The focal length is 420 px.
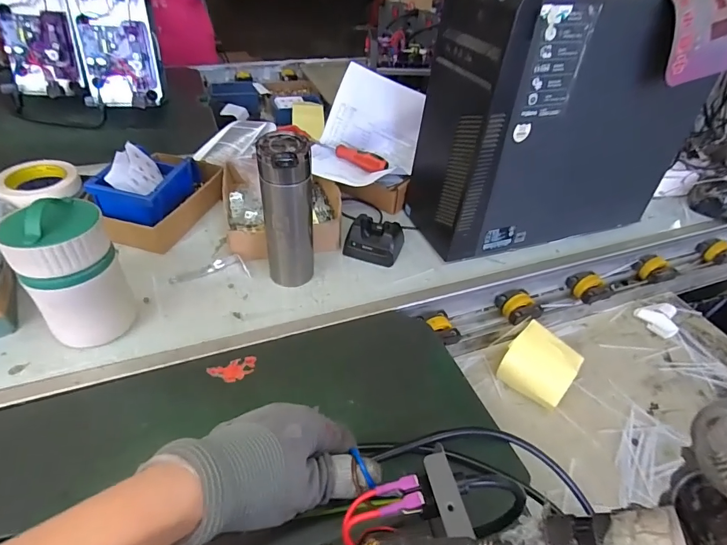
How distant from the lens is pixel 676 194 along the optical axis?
0.870 metres

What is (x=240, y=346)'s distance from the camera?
517mm

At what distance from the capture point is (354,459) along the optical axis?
0.263 m

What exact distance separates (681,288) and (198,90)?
128.3 cm

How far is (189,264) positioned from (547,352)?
535mm

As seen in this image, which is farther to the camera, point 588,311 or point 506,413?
point 588,311

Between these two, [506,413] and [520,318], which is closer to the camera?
[506,413]

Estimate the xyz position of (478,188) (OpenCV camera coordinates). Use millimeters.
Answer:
(162, -118, 591)

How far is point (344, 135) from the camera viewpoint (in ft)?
2.742

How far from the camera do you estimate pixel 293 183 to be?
20.48 inches

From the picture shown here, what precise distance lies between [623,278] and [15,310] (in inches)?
36.75

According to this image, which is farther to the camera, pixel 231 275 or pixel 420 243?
pixel 420 243

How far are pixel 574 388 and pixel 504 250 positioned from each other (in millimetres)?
238

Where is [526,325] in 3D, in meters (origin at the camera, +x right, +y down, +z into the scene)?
(0.243, 0.079, 0.624)

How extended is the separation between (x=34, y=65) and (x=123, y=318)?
0.853 meters

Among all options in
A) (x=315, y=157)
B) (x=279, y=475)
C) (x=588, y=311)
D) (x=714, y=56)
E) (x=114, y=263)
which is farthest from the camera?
(x=315, y=157)

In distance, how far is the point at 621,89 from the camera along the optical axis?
571 millimetres

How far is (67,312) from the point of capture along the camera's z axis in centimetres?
45.8

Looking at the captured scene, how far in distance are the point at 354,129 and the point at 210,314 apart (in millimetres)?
470

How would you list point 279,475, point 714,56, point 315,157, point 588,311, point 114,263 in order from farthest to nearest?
1. point 315,157
2. point 588,311
3. point 714,56
4. point 114,263
5. point 279,475

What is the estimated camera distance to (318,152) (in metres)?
0.811

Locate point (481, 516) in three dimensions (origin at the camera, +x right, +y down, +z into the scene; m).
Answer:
(0.103, 0.214, 0.369)

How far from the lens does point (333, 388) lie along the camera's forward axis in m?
0.480
